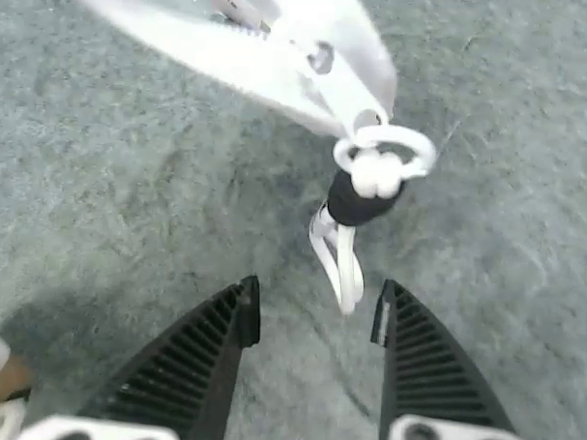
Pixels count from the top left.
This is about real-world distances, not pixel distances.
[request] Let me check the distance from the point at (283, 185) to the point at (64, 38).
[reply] 18.1 centimeters
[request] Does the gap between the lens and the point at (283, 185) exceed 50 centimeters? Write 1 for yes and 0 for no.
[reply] 0
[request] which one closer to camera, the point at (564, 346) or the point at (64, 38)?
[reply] the point at (564, 346)
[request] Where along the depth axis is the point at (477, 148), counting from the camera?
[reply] 27.1 centimeters
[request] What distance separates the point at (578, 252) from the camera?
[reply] 25.2 centimeters
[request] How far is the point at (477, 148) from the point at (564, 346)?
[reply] 12.3 centimeters
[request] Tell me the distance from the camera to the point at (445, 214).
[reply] 25.9 centimeters
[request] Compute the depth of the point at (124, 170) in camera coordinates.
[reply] 26.8 centimeters
